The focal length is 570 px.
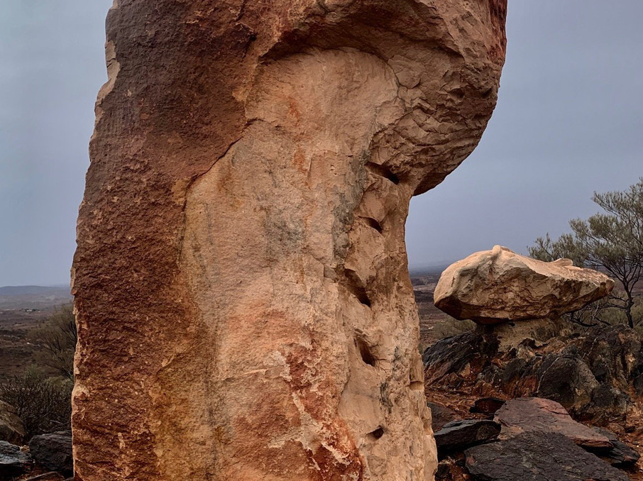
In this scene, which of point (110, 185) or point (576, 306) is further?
point (576, 306)

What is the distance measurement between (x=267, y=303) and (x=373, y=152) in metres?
0.89

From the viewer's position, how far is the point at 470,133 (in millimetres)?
2940

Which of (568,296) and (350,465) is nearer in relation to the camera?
(350,465)

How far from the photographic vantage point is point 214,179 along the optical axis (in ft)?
7.28

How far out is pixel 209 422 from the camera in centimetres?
211

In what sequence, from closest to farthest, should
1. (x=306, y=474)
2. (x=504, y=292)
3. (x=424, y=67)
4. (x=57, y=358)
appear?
(x=306, y=474) → (x=424, y=67) → (x=504, y=292) → (x=57, y=358)

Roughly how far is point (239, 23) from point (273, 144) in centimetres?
50

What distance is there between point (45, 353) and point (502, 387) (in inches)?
416

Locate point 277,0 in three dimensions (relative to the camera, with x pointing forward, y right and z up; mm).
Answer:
(2296, -175, 964)

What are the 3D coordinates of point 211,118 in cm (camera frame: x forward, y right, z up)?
(227, -44, 48)

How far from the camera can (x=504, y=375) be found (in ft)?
26.6

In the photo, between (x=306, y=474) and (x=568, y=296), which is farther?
(x=568, y=296)

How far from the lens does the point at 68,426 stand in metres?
6.00

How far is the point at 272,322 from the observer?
2167mm

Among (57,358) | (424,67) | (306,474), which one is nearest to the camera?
(306,474)

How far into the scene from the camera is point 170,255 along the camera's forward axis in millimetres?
2151

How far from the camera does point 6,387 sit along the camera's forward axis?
25.1ft

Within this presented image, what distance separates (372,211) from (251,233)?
0.67 metres

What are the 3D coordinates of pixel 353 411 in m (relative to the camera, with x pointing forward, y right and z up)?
(2.24, 0.13, -0.67)

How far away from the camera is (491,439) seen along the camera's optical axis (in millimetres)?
5424

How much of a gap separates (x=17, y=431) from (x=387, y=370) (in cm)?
452

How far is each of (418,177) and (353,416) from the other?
128cm
